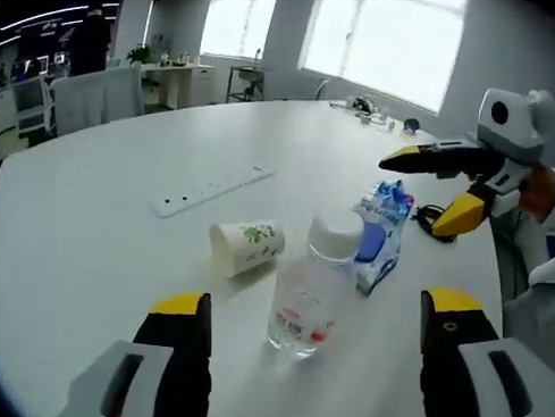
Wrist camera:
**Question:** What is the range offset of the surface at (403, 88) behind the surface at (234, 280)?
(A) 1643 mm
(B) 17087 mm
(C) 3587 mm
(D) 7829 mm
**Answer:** (A) 1643 mm

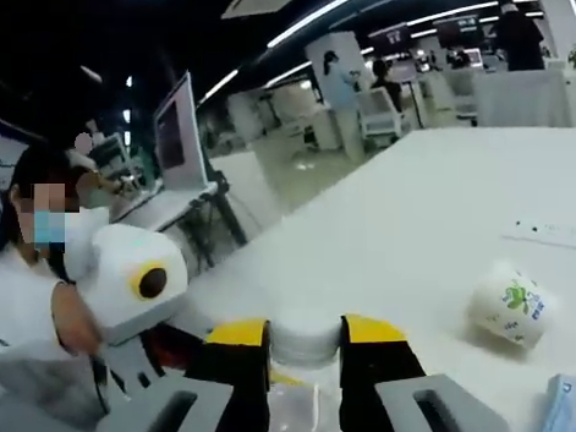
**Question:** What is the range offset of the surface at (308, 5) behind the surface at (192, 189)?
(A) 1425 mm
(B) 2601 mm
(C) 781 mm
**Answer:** (B) 2601 mm

